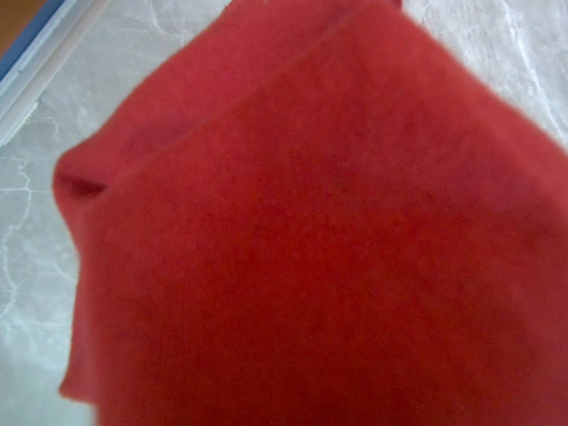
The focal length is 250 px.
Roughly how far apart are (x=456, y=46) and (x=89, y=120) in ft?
0.76

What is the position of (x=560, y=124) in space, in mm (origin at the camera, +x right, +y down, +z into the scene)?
(190, -57, 165)

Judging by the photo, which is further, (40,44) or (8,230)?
(40,44)

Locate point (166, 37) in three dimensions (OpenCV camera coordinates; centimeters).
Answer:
(-6.8, -9.5, 14.3)

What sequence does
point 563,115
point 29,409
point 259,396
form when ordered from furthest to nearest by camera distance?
point 563,115
point 29,409
point 259,396

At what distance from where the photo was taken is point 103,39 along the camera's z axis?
140 millimetres

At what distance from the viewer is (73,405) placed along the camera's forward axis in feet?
0.42

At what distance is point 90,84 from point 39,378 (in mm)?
144

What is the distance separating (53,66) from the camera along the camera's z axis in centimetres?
14.0

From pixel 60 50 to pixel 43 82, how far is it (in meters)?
0.02

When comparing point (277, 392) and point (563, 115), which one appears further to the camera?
point (563, 115)

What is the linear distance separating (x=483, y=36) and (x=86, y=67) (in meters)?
0.25

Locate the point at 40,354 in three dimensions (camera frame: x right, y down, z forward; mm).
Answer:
(-121, 66, 128)

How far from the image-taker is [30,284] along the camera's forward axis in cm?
13.0

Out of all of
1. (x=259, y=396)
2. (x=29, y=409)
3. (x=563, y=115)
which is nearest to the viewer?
(x=259, y=396)

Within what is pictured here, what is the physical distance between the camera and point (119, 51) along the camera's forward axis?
5.54 inches

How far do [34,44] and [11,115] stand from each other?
81 millimetres

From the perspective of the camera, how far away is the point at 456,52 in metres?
0.16

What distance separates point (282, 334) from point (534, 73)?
236 millimetres

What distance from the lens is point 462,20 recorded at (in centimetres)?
16.3

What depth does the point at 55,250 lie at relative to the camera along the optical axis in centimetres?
13.2

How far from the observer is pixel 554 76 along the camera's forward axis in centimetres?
16.7

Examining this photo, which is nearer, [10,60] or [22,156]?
[22,156]
